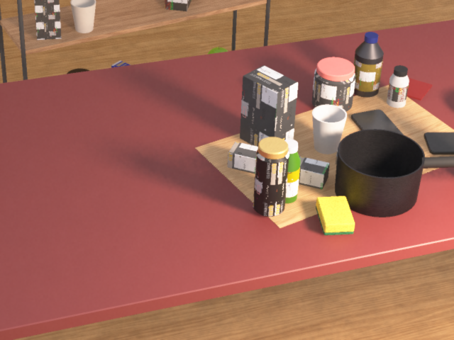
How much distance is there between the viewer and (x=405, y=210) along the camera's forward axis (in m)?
2.209

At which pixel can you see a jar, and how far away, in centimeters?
(271,176), 212.3 centimeters

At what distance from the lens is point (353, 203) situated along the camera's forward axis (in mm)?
2200

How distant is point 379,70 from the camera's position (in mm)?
2531

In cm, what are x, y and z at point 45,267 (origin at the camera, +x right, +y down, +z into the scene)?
(-32.8, 17.6, 204.2)

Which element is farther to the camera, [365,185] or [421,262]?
[421,262]

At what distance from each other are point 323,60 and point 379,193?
0.438m

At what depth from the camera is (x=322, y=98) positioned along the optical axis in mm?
2472

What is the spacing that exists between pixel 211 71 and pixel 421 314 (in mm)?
1056

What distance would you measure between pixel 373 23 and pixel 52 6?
186.2 centimetres

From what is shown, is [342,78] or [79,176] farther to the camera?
[342,78]

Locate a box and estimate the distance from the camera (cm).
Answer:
(267, 105), 229.7 cm

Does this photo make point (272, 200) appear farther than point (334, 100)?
No

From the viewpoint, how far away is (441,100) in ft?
8.395

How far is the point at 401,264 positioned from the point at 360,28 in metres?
1.487

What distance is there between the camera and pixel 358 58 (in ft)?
8.247

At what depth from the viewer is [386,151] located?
2.299 metres

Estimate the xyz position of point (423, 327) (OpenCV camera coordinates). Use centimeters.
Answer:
(55.3, 44.3, 318.5)

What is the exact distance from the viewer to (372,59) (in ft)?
8.206
